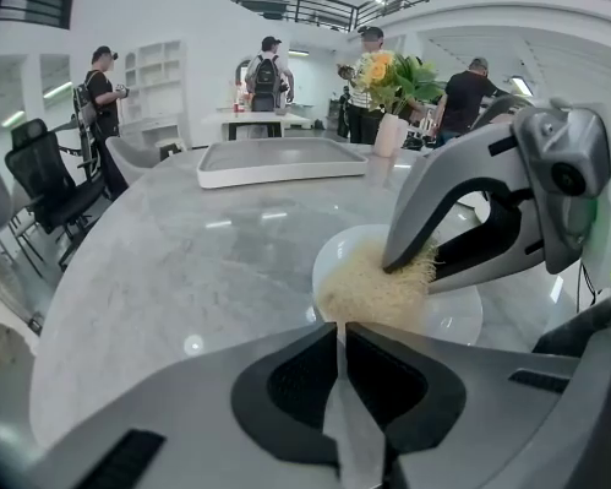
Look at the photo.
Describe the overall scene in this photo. A robotic gripper holds a rough, pale tan object over a white dish on a glossy, marble-patterned table, with a second gripper in the foreground. A light-coloured tray and a vase of flowers also sit on the table. Behind it, several people in dark tops and caps stand around a bright white room with chairs and shelves.
Between the spot at pixel [278, 136] and the plate near [462, 318], which is nearer the lens? Tell me briefly. the plate near [462, 318]
which one closer to camera, the spot at pixel [247, 156] or the spot at pixel [208, 91]? Answer in a sentence. The nearer one is the spot at pixel [247, 156].
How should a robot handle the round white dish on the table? It should grip the dish gently by the rim and keep it level, since it could break if dropped or squeezed too hard.
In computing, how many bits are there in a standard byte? A standard byte contains eight bits.
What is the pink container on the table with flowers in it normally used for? It is a vase, normally used for holding and displaying flowers.
Does the camera see the spot at pixel [265, 177] from a shorter distance than the scrubber near [367, 288]? No.
